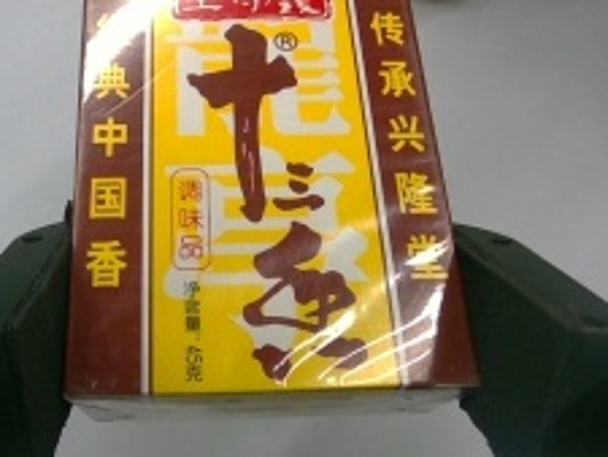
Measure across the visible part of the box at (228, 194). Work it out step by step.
Physical size ≈ 5.3 cm
Opposite edges: (77, 194), (444, 194)
Apparent size = 444 - 77 = 367 px
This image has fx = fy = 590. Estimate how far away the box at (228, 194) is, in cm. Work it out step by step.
Depth = focal length · physical size / apparent size = 590 · 5.3 / 367 = 8.5 cm
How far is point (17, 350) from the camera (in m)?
0.065
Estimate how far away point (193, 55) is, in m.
0.092
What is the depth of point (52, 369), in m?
0.075
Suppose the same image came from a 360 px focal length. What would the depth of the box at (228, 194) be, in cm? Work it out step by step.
Depth = focal length · physical size / apparent size = 360 · 5.3 / 367 = 5.2 cm
